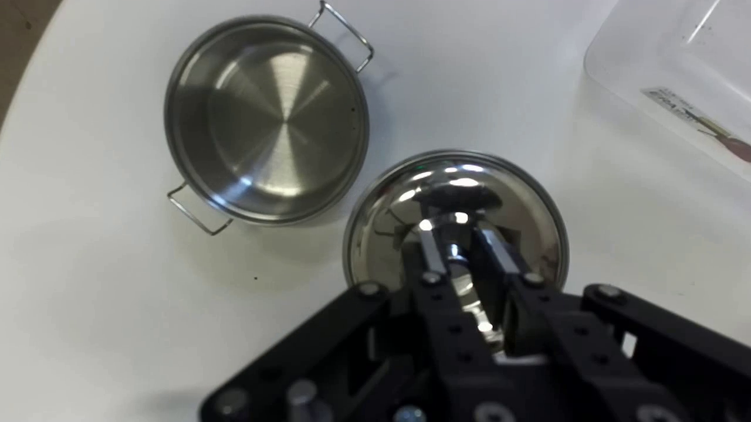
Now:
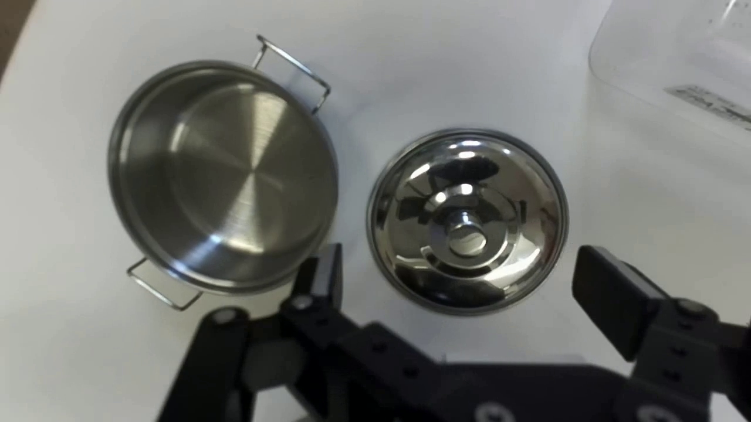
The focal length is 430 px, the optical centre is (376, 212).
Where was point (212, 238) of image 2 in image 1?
[242, 177]
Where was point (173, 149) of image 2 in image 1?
[217, 88]
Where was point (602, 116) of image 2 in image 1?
[589, 107]
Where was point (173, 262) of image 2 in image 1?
[210, 192]
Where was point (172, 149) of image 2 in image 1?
[217, 88]
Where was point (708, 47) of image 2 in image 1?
[678, 60]
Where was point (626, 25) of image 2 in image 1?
[617, 34]
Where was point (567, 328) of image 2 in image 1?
hidden
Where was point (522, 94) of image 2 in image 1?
[527, 81]
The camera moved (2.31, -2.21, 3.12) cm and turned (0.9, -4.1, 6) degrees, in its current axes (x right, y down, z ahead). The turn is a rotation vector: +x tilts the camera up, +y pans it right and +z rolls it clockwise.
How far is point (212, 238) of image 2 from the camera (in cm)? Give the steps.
Same point in image 1: (242, 177)
Lens distortion: small
With the camera's turn undone = (242, 177) rotated by (-0.9, 4.1, -6) degrees = (273, 197)
Shift in x = 273 - 212 = 61 px
Pixels from centre = 273 - 376 = -103 px
Depth = (focal length × move right - pixels from centre × move ahead) / shift = (430 × 2.31 - (-103) × 3.12) / 61 = (993.3 - (-321.36)) / 61 = 1314.66 / 61 = 21.6 cm
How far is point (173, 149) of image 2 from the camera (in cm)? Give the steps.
Same point in image 1: (217, 88)
Lens distortion: small
With the camera's turn undone = (217, 88) rotated by (-0.9, 4.1, -6) degrees = (240, 113)
Shift in x = 240 - 173 = 67 px
Pixels from centre = 240 - 376 = -136 px
Depth = (focal length × move right - pixels from centre × move ahead) / shift = (430 × 2.31 - (-136) × 3.12) / 67 = (993.3 - (-424.32)) / 67 = 1417.62 / 67 = 21.2 cm
